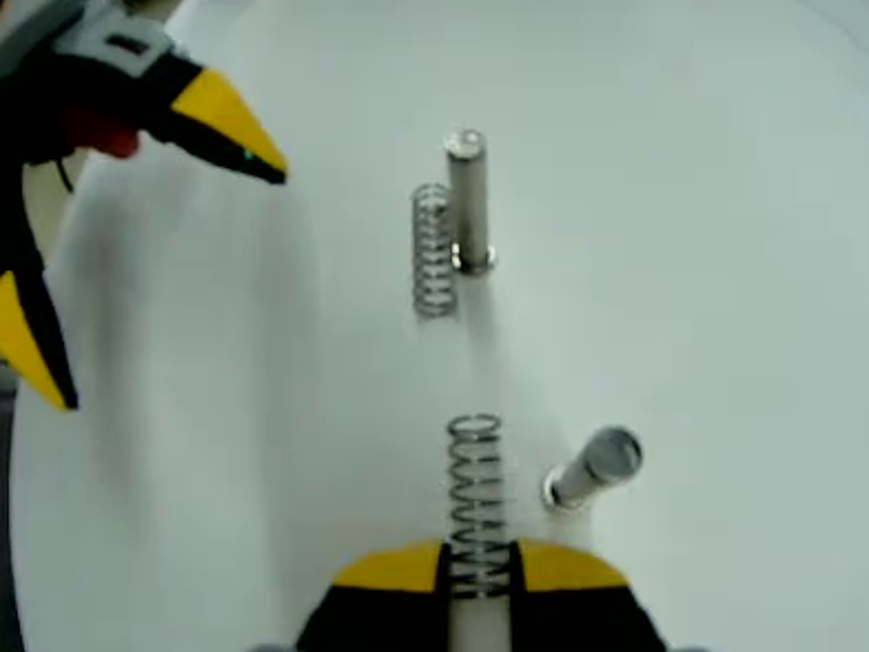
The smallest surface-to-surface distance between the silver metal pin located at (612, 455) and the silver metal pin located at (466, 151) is 0.074 m.
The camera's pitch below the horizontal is 62°.
